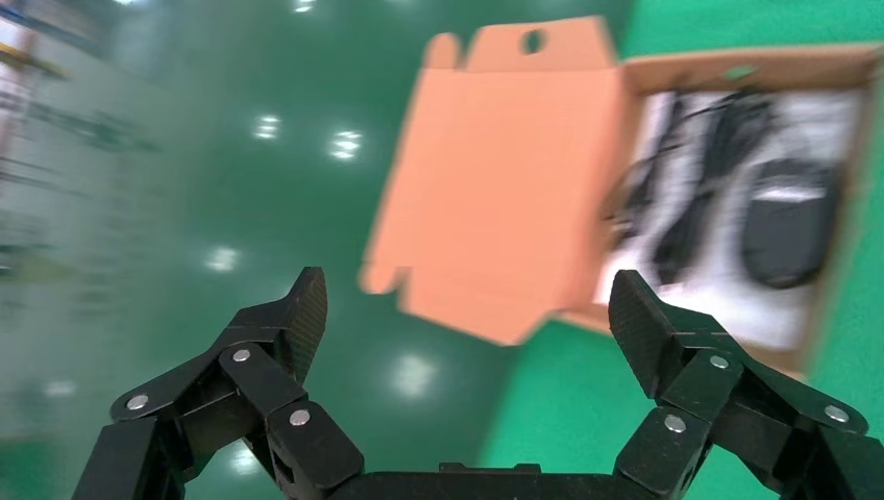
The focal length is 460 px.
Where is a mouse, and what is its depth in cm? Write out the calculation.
Location: (793, 200)
Opposite edges: (778, 288), (801, 159)
Size in pixels = sqrt((801 - 778)^2 + (288 - 159)^2) = 131 px
Actual size ≈ 10.2 cm
Distance from the camera = focal length * actual size / size in pixels = 460 * 10.2 / 131 = 35.8 cm
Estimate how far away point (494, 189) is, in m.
0.464
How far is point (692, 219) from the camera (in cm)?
38.2
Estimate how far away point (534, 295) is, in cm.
42.5
